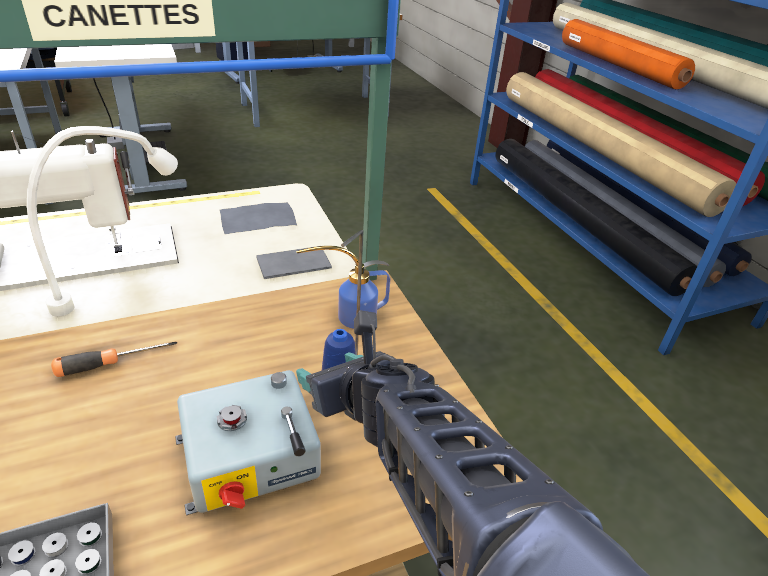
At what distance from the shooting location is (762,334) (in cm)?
255.8

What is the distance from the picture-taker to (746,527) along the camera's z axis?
1766mm

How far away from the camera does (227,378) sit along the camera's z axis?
99.0cm

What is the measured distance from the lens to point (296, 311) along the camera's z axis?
3.774ft

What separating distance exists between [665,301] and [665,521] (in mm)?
960

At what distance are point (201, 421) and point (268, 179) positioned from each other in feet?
9.443

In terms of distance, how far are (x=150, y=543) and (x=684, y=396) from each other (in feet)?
6.867

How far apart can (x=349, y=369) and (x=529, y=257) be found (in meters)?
2.416

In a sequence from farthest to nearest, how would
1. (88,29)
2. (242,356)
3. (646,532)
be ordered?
(646,532) > (242,356) > (88,29)

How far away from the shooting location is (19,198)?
1.197 m

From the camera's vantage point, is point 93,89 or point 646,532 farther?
point 93,89

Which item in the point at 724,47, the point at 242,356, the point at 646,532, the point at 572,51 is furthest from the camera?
the point at 572,51

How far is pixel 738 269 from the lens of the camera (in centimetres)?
251.4

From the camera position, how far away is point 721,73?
2.184 meters

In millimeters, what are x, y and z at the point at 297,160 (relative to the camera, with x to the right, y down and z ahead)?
(-579, -853, 3763)

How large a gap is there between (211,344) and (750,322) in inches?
101.16

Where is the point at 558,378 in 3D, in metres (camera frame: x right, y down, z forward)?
(0.698, 0.362, 2.249)

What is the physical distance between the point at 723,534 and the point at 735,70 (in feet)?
5.458

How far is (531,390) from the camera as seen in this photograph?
2.187 m

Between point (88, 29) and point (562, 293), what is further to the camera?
point (562, 293)

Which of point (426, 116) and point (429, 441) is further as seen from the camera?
point (426, 116)

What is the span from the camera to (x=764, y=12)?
2429mm

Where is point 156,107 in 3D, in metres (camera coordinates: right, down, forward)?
(-1.777, -1.410, 4.394)
